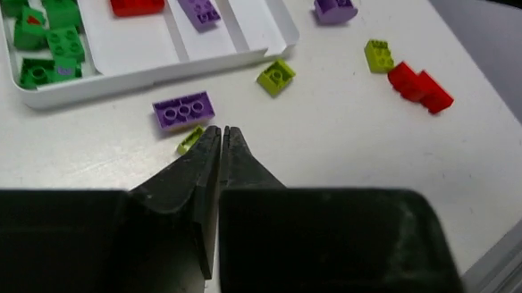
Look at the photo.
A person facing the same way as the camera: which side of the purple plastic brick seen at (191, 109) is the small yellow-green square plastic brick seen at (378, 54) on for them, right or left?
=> Right.
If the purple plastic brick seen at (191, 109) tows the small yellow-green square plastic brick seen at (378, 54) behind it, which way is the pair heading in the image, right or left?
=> Left.
